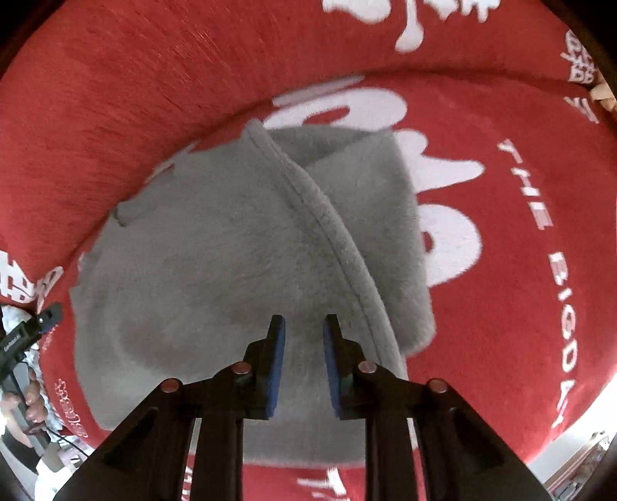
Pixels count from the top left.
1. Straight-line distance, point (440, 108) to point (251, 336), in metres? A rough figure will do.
0.25 metres
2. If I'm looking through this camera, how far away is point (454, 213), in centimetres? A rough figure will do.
15 centimetres
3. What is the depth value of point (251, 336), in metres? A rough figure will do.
0.14 metres
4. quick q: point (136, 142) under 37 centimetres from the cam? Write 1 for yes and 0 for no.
1
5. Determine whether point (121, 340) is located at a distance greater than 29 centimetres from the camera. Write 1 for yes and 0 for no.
0
